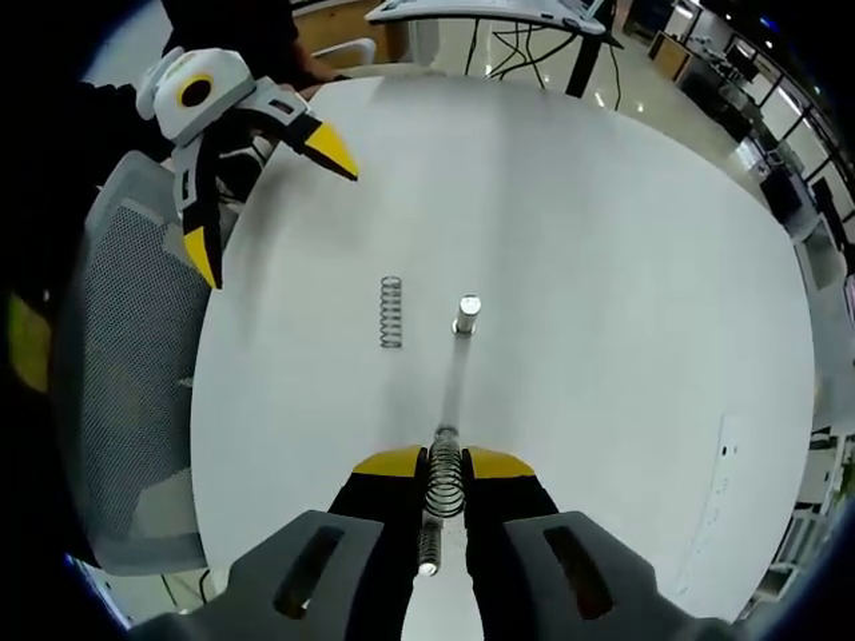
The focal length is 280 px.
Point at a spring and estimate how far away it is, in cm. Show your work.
Position in the image: (390, 283)
Endpoints: (390, 275), (390, 347)
Span in pixels = 347 - 275 = 72 px
Real span ≈ 5.7 cm
Depth = focal length * real span / span in pixels = 280 * 5.7 / 72 = 22.2 cm
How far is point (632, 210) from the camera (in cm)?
23.6
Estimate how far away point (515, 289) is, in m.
0.22
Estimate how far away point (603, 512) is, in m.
0.17
